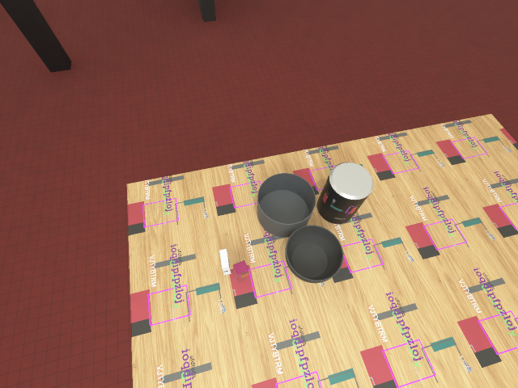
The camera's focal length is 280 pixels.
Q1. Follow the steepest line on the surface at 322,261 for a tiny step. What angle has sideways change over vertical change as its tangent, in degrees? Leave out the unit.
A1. 89

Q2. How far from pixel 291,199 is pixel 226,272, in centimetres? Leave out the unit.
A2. 20

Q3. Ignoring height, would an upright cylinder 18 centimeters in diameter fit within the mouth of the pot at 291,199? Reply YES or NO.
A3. NO

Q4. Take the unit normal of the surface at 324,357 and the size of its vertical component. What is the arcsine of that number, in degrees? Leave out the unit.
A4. 90

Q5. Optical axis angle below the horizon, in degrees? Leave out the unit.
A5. 61

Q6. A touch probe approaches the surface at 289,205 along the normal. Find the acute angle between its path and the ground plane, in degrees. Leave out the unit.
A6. 90

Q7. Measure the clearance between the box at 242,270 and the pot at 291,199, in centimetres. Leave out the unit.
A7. 8

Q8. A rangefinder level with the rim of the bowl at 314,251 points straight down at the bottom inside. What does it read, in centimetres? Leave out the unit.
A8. 4

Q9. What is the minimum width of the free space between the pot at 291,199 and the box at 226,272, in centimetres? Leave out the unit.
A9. 9

